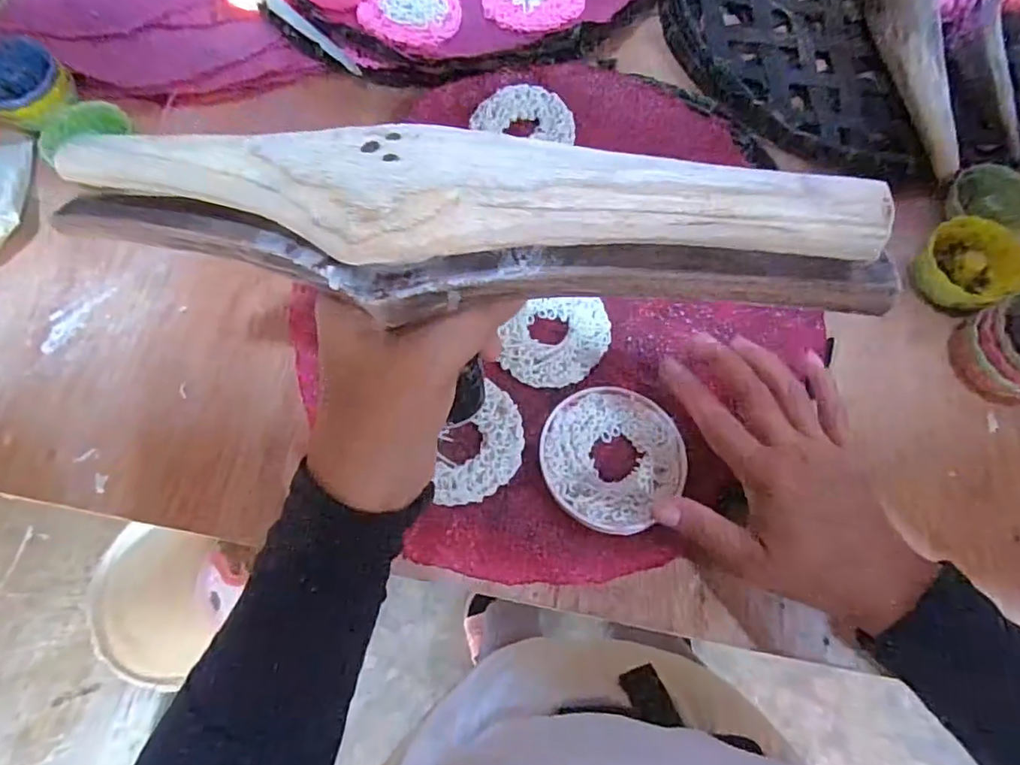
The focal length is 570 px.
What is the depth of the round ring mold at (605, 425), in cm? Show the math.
Opposite edges: (613, 386), (613, 535)
Physical size across the line of sight ≈ 9.1 cm
Size in pixels = 535 - 386 = 149 px
Depth = focal length × physical size / size in pixels = 570 × 9.1 / 149 = 34.8 cm
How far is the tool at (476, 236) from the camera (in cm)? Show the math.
Opposite edges: (55, 226), (892, 199)
Physical size across the line of sight ≈ 27.7 cm
Size in pixels = √((892 - 55)² + (226 - 199)²) = 837 px
Depth = focal length × physical size / size in pixels = 570 × 27.7 / 837 = 18.9 cm
